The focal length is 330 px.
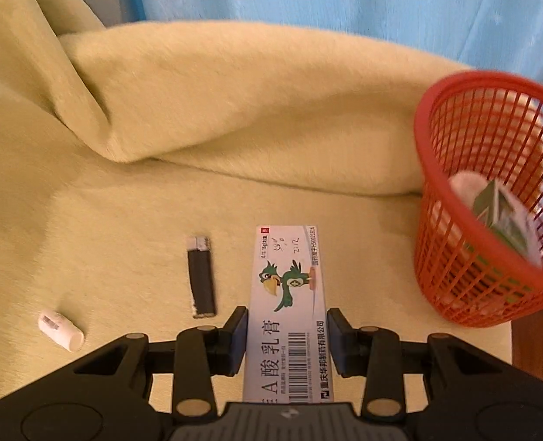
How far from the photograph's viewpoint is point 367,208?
0.359m

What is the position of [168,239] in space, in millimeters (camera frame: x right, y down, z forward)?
(-108, 18, 329)

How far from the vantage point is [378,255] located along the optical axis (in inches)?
12.95

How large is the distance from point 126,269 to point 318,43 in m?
0.280

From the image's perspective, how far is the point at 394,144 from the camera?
1.022 ft

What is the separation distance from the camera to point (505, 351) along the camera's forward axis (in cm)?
26.6

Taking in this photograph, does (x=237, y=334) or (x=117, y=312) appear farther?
(x=117, y=312)

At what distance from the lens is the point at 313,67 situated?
0.258 m

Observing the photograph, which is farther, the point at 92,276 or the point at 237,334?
the point at 92,276

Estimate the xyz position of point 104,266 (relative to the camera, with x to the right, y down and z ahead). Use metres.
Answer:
(-0.177, 0.045, 0.310)

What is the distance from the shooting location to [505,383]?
0.055 meters

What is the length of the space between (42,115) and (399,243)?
0.401 m

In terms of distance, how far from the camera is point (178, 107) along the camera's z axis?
30.6 cm

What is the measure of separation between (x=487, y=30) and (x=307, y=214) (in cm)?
32.0

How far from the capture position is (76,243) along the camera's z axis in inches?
12.63

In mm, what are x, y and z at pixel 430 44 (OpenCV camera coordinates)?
(185, -219, 320)

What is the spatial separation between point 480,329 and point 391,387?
29.7cm

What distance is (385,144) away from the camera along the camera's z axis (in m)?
0.313

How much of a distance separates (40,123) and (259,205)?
254mm

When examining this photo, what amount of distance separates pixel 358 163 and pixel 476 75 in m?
0.156

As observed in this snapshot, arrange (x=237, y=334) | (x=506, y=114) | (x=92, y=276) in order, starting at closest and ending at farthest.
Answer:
(x=237, y=334) < (x=506, y=114) < (x=92, y=276)

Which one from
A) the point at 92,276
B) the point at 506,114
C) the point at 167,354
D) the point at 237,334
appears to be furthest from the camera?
the point at 92,276
